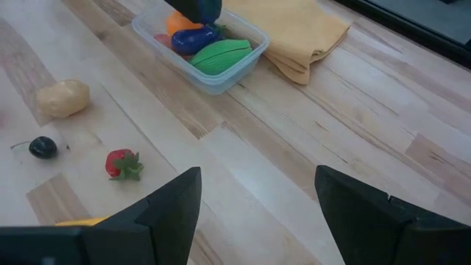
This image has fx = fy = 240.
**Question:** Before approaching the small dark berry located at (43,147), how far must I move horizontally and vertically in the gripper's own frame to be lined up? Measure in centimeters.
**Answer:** 22.5 centimeters left and 5.0 centimeters down

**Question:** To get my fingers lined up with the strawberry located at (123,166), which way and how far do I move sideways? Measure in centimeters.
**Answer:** 12.8 centimeters left

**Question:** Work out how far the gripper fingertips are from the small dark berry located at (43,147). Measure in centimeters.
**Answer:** 27.1 centimeters

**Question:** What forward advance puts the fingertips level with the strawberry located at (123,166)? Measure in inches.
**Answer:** 4.9 inches

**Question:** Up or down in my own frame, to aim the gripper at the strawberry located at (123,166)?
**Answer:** down

